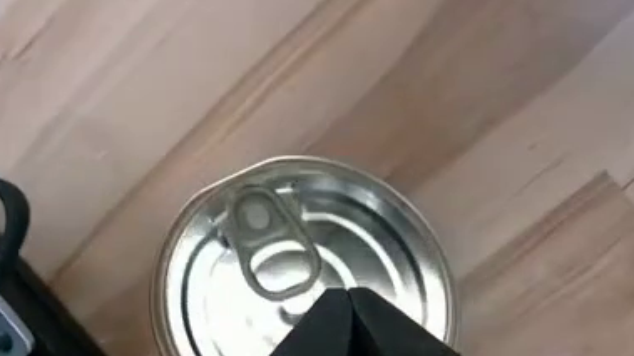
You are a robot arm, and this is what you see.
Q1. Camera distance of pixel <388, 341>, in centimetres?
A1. Depth: 7.8 cm.

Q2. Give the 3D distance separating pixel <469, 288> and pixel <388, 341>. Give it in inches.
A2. Roughly 4.6 in in a straight line.

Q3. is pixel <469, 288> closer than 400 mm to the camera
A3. yes

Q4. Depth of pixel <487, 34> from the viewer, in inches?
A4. The depth is 6.9 in.

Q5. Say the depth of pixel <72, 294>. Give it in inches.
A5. Roughly 8.2 in from the viewpoint.

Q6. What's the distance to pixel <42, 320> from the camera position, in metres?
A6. Somewhere near 0.196 m.

